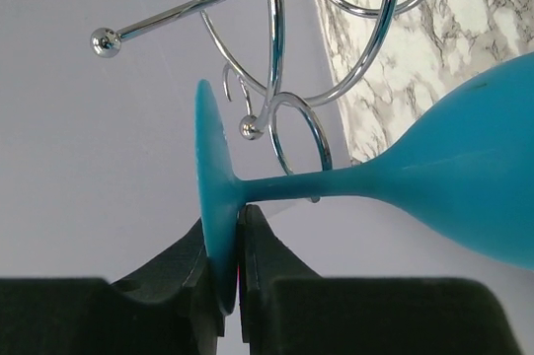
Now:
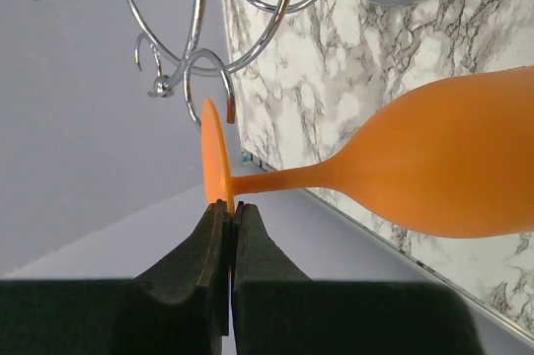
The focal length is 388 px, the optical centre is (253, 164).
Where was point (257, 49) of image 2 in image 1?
[358, 72]
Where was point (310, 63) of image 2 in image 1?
[423, 60]
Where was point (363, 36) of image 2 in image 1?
[493, 21]
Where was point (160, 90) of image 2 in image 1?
[246, 132]
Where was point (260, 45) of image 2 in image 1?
[361, 67]
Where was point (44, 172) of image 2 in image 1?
[157, 197]
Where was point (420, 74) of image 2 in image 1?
out of view
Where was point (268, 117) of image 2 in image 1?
[378, 123]
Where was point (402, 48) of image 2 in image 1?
out of view
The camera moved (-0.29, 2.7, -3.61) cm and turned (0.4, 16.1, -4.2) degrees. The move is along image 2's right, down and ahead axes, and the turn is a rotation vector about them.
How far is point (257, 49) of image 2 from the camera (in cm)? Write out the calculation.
Same point in image 1: (358, 72)
Lens distortion: small
With the camera's turn undone = (358, 72) rotated by (-0.4, -16.1, 4.2) degrees = (253, 82)
Shift in y = 82 − 49 = 33 px
Pixels from centre = 82 − 164 = -82 px
Depth = (focal length × move down − pixels from centre × move ahead) ÷ shift = (388 × 2.7 − (-82) × (-3.61)) ÷ 33 = (1047.6 − 296.02) ÷ 33 = 751.58 ÷ 33 = 22.8 cm
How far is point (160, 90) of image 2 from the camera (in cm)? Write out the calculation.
Same point in image 1: (246, 132)
Lens distortion: small
With the camera's turn undone = (246, 132) rotated by (-0.4, -16.1, 4.2) degrees = (136, 129)
Shift in y = 129 − 90 = 39 px
Pixels from centre = 129 − 164 = -35 px
Depth = (focal length × move down − pixels from centre × move ahead) ÷ shift = (388 × 2.7 − (-35) × (-3.61)) ÷ 39 = (1047.6 − 126.35) ÷ 39 = 921.25 ÷ 39 = 23.6 cm
